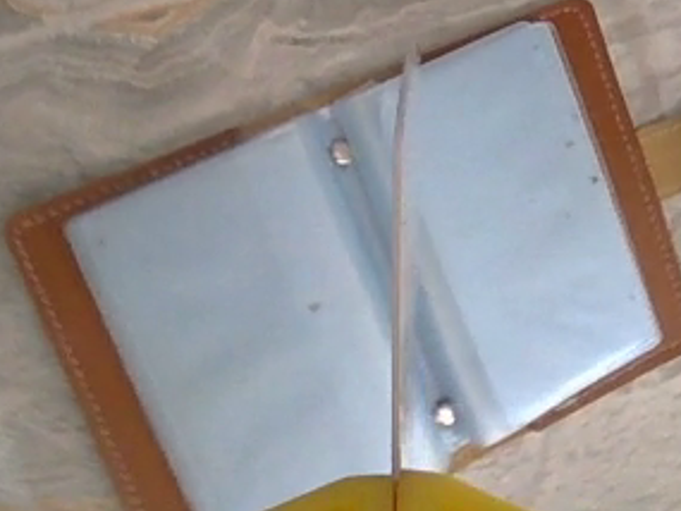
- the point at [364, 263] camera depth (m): 0.225
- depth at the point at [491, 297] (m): 0.238
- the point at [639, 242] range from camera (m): 0.253
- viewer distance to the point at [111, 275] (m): 0.213
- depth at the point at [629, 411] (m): 0.266
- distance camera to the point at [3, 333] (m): 0.218
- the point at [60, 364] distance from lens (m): 0.222
